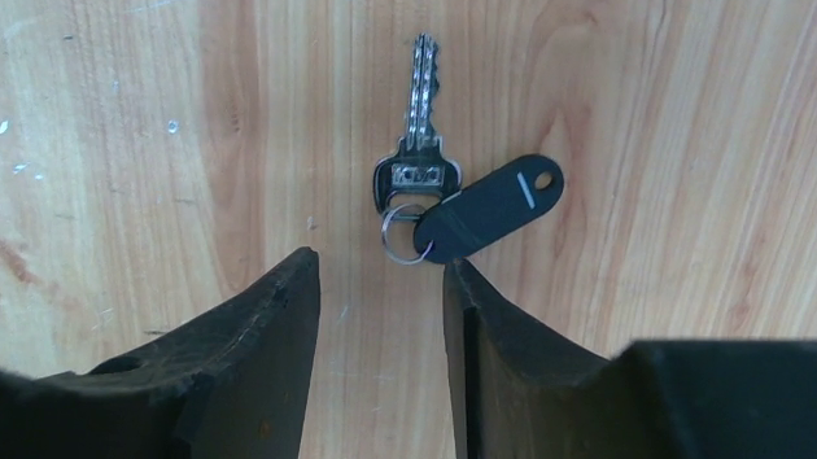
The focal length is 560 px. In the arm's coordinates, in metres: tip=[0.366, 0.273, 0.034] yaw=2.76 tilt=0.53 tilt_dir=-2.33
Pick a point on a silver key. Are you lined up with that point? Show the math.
Silver key: at (416, 171)
Spot straight below the gripper: (369, 236)
Error right in the image ≈ 0.015 m
Error up in the image ≈ 0.020 m
Image right, in the arm's axes = (cos(yaw), sin(yaw)) = (cos(2.76), sin(2.76)) = (-0.928, 0.372)
Image up, in the arm's axes = (-sin(yaw), cos(yaw)) = (-0.372, -0.928)
Move = error right × image right + error up × image up = 0.015 × (-0.928, 0.372) + 0.020 × (-0.372, -0.928) = (-0.021, -0.013) m
Target = tip + move = (0.366, 0.273) + (-0.021, -0.013) = (0.345, 0.260) m
Distance to move = √((-0.021)² + (-0.013)²) = 0.025 m
Lined up (within 0.02 m)? 0.025 ≥ 0.02, so no
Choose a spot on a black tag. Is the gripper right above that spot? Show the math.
Black tag: at (509, 200)
Spot straight below the gripper: (369, 236)
Error right in the image ≈ 0.041 m
Error up in the image ≈ 0.010 m
Image right, in the arm's axes = (cos(yaw), sin(yaw)) = (cos(2.76), sin(2.76)) = (-0.928, 0.372)
Image up, in the arm's axes = (-sin(yaw), cos(yaw)) = (-0.372, -0.928)
Move = error right × image right + error up × image up = 0.041 × (-0.928, 0.372) + 0.010 × (-0.372, -0.928) = (-0.042, 0.006) m
Target = tip + move = (0.366, 0.273) + (-0.042, 0.006) = (0.324, 0.279) m
Distance to move = √((-0.042)² + 0.006²) = 0.042 m
Lined up (within 0.02 m)? 0.042 ≥ 0.02, so no
